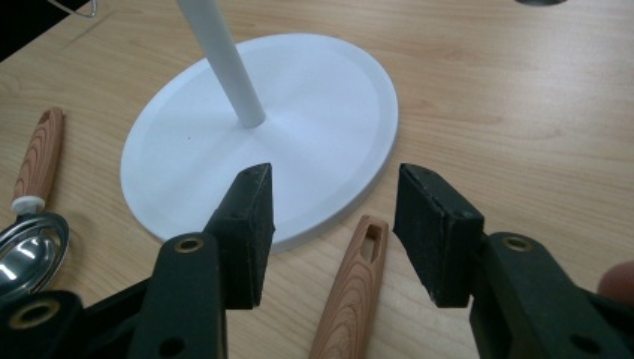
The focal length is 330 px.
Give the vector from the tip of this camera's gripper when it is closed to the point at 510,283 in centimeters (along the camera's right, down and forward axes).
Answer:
(2.6, 1.2, -5.4)

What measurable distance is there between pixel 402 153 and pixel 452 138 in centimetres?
3.4

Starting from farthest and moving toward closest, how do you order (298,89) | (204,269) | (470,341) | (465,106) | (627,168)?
1. (298,89)
2. (465,106)
3. (627,168)
4. (470,341)
5. (204,269)

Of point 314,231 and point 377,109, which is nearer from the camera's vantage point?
point 314,231

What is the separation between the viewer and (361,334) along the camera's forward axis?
0.141 meters

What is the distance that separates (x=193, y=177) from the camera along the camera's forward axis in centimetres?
22.1

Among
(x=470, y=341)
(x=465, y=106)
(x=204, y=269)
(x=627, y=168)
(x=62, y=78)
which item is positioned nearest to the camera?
(x=204, y=269)

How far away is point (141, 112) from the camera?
10.57 inches

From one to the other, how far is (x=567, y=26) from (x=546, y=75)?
6.2cm

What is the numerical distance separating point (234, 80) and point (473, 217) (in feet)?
0.569

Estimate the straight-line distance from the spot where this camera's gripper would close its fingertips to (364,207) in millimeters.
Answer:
86

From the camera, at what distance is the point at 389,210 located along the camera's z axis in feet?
0.626

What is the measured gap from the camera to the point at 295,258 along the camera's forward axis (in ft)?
0.607

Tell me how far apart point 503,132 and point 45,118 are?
14.68 inches

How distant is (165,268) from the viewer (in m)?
0.062

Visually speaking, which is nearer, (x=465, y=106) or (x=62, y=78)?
(x=465, y=106)

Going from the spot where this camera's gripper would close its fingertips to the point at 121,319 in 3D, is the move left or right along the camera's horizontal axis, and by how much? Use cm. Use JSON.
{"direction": "left", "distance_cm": 4.6}

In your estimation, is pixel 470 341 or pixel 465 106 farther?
pixel 465 106

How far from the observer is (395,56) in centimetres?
26.8

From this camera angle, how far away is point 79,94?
0.326m

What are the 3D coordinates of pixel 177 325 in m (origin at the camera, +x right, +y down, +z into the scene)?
(-0.021, 0.022, 0.050)

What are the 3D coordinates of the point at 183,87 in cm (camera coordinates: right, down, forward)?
(-11.5, -8.0, 28.1)

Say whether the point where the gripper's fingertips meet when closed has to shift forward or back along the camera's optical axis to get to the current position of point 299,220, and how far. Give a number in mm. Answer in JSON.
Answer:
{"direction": "forward", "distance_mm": 74}

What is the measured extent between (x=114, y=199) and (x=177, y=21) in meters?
0.243

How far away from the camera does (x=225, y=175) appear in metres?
0.217

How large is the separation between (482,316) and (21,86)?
0.483 metres

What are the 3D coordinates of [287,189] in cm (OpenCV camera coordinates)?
(-1.7, 0.6, 20.1)
